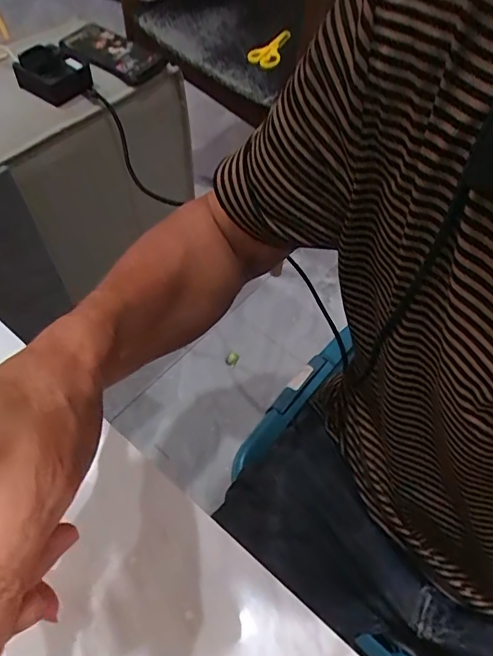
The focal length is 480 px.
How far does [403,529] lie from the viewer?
414 mm

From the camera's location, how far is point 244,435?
0.971 m

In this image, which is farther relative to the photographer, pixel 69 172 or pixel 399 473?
pixel 69 172

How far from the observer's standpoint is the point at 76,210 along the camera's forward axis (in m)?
0.737

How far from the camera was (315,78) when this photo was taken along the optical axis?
272mm

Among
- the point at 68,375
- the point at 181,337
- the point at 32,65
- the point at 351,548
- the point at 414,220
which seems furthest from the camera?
the point at 32,65

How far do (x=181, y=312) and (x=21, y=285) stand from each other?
510mm

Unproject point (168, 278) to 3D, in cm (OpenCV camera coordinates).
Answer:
(-5.2, -3.3, 31.5)

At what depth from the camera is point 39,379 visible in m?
0.200

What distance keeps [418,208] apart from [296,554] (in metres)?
0.347

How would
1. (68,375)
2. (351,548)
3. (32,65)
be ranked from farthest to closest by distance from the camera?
(32,65) > (351,548) > (68,375)

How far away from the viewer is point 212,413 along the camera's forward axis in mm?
981

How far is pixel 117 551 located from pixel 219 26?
3.181 feet

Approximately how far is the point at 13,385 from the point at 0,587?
0.072 m

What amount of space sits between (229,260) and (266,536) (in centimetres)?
28.5

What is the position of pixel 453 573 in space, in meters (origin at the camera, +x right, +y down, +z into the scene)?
(0.179, 0.213, 0.413)

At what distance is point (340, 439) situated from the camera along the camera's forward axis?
20.23 inches

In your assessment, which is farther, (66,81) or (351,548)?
(66,81)

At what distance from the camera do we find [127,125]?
0.655 meters

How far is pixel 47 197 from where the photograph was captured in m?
0.667

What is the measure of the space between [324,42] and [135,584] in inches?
13.01

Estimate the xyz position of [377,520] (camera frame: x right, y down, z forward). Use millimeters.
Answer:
(124, 182, 450)

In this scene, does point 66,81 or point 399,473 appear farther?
point 66,81
